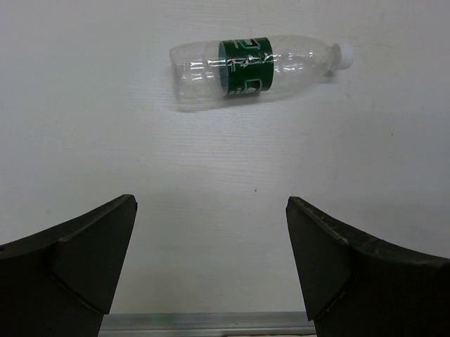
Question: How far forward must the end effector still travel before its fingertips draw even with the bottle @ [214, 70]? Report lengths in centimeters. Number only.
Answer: 21.2

